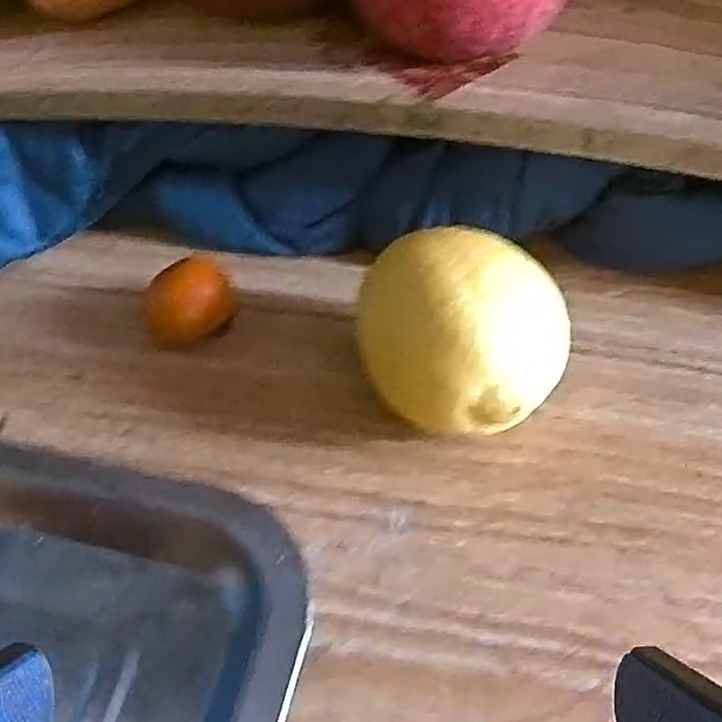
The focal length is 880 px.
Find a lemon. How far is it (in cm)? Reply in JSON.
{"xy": [464, 331], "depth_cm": 21.5}
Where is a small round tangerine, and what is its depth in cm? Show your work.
Location: (187, 300)
Endpoints: (145, 332), (229, 276)
Apparent size = sqrt((229 - 145)^2 + (332 - 276)^2) = 101 px
Physical size ≈ 3.2 cm
Depth = focal length * physical size / apparent size = 880 * 3.2 / 101 = 27.9 cm
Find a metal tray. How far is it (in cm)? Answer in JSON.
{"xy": [253, 562], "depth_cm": 21.9}
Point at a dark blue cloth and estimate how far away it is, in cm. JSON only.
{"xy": [275, 189], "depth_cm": 29.1}
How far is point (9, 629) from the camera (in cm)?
22.5
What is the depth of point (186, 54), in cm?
27.2
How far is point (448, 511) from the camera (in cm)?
23.9
